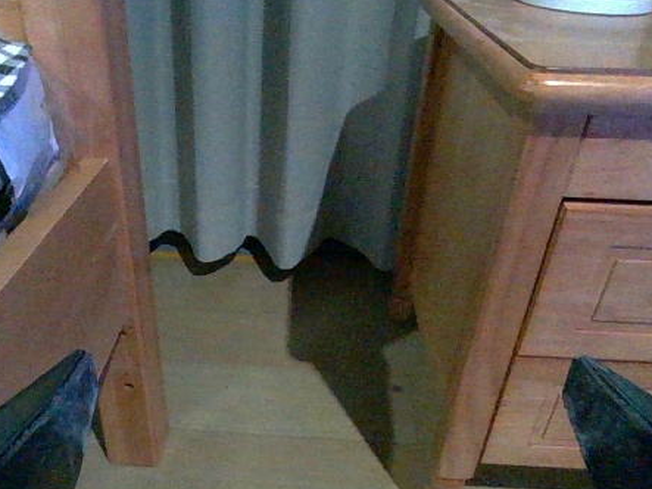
The distance from the surface at (333, 419) to the surface at (511, 72) is 489 mm.
Out of the surface at (290, 360) and the surface at (47, 127), the one further from the camera is the surface at (290, 360).
The estimated distance from the surface at (259, 11) to the surface at (645, 336) is 617 mm.
